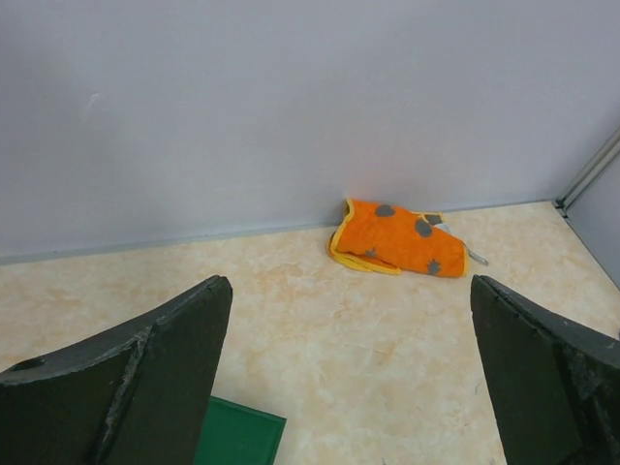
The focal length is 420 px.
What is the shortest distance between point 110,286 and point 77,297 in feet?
0.140

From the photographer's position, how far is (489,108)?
664 mm

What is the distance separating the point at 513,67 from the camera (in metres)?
0.608

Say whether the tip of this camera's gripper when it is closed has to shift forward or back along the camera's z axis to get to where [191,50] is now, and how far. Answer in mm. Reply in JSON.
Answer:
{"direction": "forward", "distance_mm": 328}

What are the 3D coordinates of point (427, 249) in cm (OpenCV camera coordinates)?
(21.4, 3.1, 74.1)

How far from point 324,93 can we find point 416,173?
0.265 meters

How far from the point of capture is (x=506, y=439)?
11.1cm

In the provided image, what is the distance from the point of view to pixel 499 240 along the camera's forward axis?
82.0cm

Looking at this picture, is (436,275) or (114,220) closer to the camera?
(114,220)

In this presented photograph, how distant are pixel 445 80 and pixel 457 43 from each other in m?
0.058

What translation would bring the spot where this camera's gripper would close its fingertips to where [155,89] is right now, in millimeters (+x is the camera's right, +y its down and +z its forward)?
(-192, -185, 354)

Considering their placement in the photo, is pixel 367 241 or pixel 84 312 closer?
pixel 84 312

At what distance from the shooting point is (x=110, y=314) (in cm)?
59.8

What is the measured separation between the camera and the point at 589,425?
0.071 m

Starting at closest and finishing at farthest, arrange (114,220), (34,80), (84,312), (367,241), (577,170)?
(34,80), (84,312), (114,220), (367,241), (577,170)

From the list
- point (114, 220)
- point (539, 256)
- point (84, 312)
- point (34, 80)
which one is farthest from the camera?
point (539, 256)

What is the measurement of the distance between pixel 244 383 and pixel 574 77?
2.323 feet

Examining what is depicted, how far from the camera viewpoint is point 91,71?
46.8 cm

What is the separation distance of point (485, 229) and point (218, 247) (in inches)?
20.84

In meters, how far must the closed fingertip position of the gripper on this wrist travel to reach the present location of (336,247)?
0.561

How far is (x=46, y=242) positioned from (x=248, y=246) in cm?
29.0

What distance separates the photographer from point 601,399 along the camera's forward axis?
0.067 meters

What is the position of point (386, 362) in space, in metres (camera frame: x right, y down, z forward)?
(0.115, 0.195, 0.619)

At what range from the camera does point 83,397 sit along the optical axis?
7.1 cm

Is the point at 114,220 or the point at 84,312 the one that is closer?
the point at 84,312

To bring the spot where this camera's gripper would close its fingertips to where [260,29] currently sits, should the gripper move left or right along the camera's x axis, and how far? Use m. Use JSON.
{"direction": "left", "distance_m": 0.069}

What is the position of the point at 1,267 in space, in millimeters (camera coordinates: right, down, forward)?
(-430, 50, 623)
